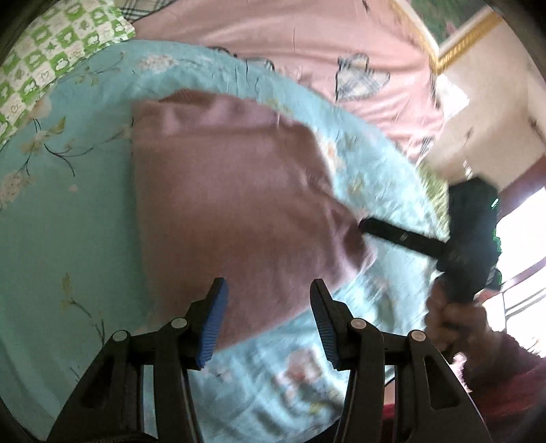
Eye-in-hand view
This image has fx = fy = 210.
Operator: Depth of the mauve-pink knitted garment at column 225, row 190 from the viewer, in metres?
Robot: About 0.193 m.
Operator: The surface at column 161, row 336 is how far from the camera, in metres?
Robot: About 0.063 m.
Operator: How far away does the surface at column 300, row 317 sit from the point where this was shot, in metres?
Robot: About 0.217 m.
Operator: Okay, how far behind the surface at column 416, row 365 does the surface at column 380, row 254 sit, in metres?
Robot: About 0.303 m.
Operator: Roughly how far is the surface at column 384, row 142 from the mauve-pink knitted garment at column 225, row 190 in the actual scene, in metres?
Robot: About 0.668 m.
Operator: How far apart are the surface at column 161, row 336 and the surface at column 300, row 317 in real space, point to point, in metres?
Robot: About 0.181 m.
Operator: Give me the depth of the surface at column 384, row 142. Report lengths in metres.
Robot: About 0.616 m.
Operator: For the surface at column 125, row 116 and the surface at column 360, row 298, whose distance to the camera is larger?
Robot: The surface at column 360, row 298.
